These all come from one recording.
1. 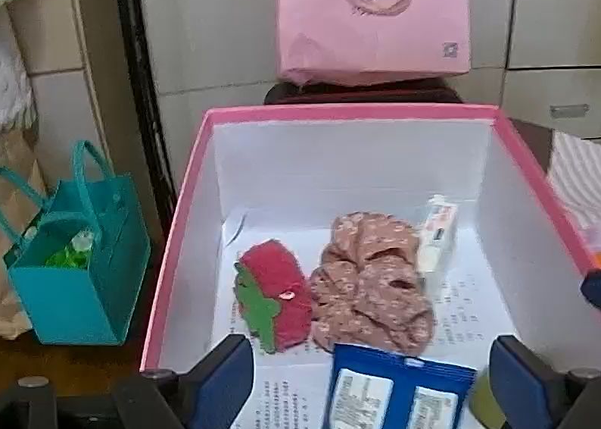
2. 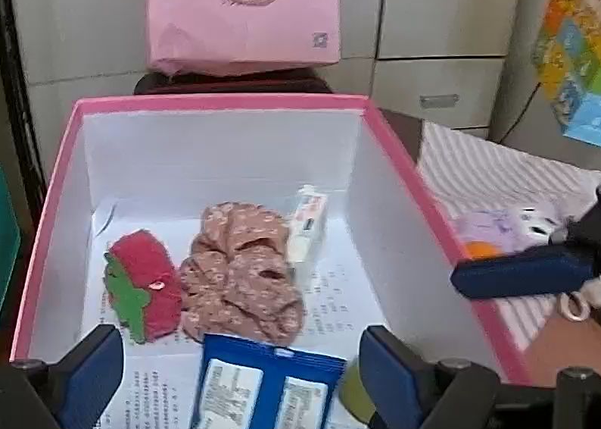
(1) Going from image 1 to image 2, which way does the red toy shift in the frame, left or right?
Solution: left
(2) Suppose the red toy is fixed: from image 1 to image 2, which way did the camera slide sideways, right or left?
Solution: right
